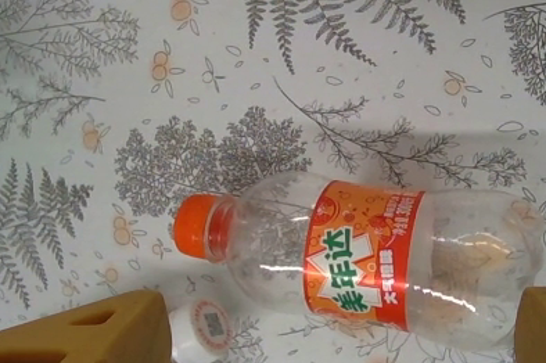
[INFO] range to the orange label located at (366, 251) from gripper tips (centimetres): 11.4
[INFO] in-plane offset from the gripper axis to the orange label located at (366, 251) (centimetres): right by 1.0 and down by 6.4
